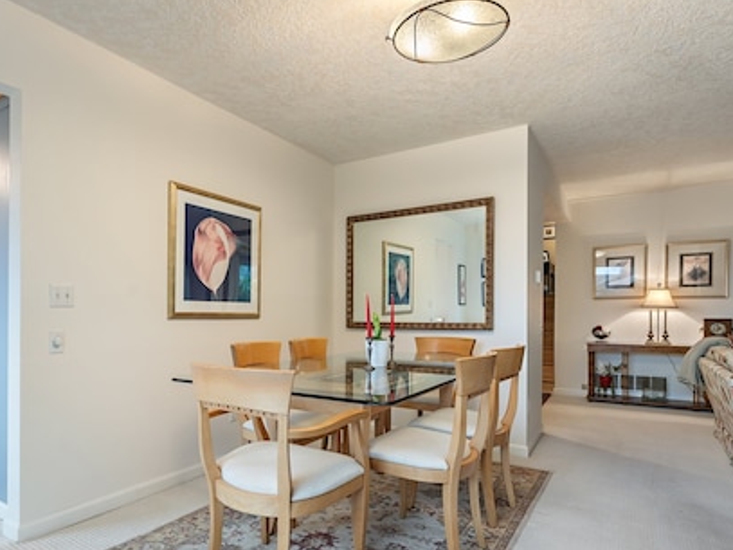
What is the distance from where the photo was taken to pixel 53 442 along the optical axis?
211 centimetres

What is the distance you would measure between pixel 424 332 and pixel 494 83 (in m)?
2.00

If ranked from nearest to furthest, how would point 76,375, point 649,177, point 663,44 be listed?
point 76,375, point 663,44, point 649,177

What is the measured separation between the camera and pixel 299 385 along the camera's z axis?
2025mm

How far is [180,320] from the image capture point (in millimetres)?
2899

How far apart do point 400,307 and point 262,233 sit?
4.77 ft

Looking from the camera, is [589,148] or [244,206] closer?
[244,206]

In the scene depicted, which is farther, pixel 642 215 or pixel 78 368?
pixel 642 215

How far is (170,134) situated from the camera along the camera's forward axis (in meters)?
2.91

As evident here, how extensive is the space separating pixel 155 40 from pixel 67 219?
105 cm

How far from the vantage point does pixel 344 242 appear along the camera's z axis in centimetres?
458

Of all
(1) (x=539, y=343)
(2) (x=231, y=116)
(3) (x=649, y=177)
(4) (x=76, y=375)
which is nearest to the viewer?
(4) (x=76, y=375)

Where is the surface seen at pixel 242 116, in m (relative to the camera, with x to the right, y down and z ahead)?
(-0.93, -1.15, 3.47)

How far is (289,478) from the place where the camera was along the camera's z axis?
1.49 metres

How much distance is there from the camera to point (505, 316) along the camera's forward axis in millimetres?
3857

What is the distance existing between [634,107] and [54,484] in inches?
171

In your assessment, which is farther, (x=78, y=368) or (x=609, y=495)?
(x=609, y=495)

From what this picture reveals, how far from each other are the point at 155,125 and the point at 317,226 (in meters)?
1.84

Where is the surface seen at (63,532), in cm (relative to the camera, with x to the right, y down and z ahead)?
(-150, 128, 205)

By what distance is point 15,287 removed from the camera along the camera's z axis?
2073 millimetres

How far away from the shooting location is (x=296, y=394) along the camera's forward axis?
1.83 metres

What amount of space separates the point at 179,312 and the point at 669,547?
2.87 m

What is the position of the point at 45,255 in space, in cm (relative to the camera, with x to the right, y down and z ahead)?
(-160, -10, 216)
